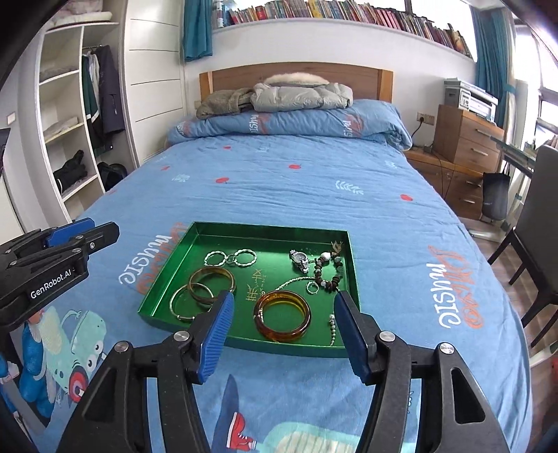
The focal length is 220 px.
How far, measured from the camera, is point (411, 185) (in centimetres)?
65.0

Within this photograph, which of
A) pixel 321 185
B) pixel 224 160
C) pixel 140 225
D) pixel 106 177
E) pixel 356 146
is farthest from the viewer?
pixel 106 177

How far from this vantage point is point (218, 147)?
98.1 cm

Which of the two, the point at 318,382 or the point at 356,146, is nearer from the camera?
the point at 318,382

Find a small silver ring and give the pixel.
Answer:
(312, 288)

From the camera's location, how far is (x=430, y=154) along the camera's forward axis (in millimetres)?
1238

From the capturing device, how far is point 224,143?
1.06 metres

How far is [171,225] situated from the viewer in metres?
0.46

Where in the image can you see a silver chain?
(333, 328)

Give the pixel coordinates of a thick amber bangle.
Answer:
(283,315)

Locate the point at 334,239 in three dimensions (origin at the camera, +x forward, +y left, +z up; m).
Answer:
(0.387, -0.093, -0.004)

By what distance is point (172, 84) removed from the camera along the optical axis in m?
1.32

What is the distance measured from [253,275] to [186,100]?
6.648 ft

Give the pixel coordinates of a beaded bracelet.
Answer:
(330, 277)

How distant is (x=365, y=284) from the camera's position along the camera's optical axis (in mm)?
321

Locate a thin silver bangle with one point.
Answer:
(188, 303)

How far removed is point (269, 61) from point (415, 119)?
1282mm

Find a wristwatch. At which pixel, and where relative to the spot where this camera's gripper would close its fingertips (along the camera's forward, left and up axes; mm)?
(301, 261), offset (212, -26, -2)

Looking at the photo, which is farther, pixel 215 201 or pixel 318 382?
pixel 215 201

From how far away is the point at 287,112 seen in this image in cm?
110.2

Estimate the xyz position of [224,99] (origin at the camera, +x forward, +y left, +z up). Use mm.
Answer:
(1110, 377, 865)

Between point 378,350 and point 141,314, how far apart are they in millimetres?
299

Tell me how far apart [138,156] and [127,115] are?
1.105 feet
